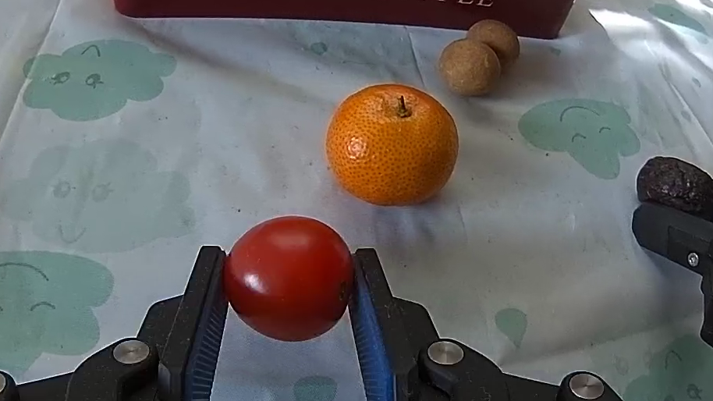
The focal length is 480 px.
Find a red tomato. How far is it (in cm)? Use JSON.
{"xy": [289, 267], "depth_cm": 10.3}
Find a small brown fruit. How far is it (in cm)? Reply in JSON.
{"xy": [467, 63], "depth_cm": 17.9}
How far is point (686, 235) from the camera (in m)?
0.122
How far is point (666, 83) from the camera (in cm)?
21.6
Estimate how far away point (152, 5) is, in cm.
20.6
